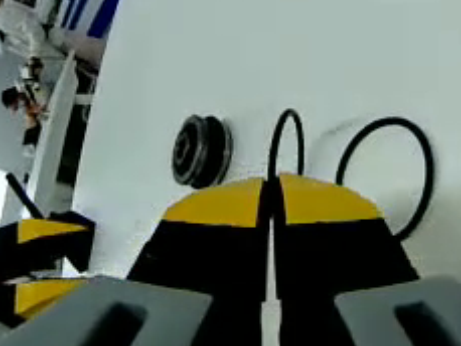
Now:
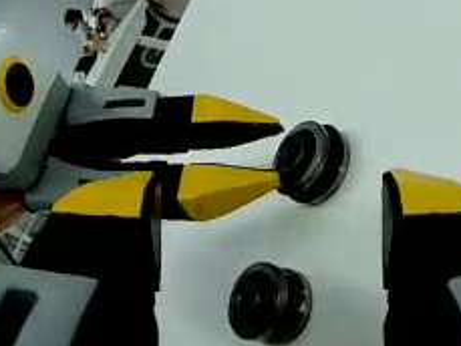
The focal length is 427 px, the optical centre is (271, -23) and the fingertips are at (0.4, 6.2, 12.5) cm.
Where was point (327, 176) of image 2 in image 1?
[213, 159]
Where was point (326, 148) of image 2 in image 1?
[206, 135]
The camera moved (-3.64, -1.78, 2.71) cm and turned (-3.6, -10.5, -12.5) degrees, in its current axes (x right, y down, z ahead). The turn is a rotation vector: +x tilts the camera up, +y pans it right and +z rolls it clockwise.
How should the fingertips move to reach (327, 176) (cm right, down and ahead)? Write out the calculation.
Same point in image 1: (213, 159)
Lens distortion: too large to triangulate
Estimated depth ~ 18.7 cm
Right of the camera ~ 2.6 cm
Down from the camera ~ 9.5 cm
From the fingertips = (right, down, depth) - fingertips = (2.6, 9.5, 18.7) - (0.4, 6.2, 12.5) = (2.2, 3.3, 6.2) cm
If I closed now, would that point be between the fingertips? no
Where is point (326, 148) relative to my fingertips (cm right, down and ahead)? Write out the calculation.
Same point in image 1: (206, 135)
Lens distortion: too large to triangulate
Estimated depth ~ 19.1 cm
Right of the camera ~ 2.6 cm
Down from the camera ~ 8.1 cm
From the fingertips = (right, down, depth) - fingertips = (2.6, 8.1, 19.1) - (0.4, 6.2, 12.5) = (2.2, 1.9, 6.6) cm
If I closed now, would that point be between the fingertips? no
